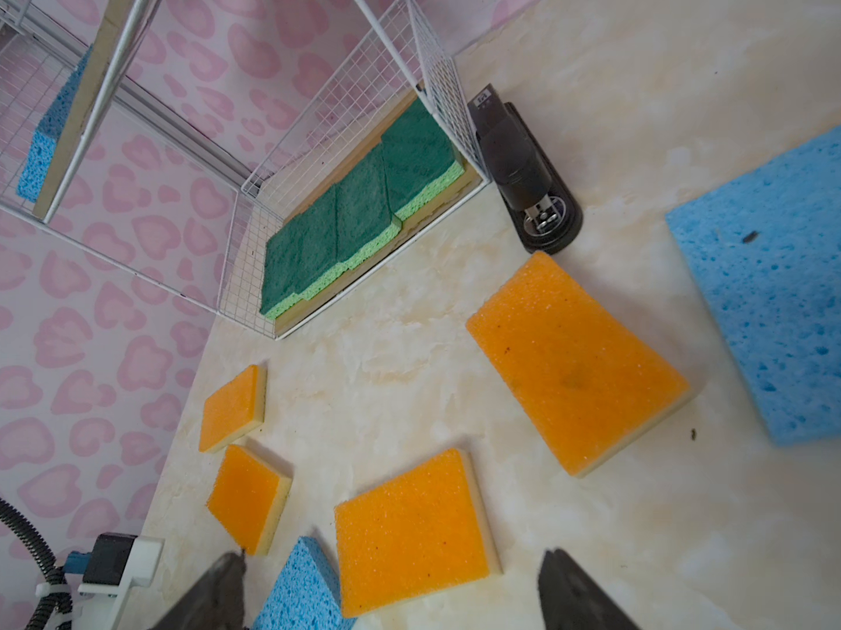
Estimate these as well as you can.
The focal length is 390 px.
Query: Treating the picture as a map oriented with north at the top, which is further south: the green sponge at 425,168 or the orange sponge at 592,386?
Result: the orange sponge
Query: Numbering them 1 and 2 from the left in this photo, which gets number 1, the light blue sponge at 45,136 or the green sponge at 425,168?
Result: the light blue sponge
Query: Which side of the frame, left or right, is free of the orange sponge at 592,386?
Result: left
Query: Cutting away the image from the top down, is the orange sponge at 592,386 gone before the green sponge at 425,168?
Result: no
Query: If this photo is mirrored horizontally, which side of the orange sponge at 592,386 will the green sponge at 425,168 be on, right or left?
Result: right
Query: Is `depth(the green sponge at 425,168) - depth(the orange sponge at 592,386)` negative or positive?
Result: positive
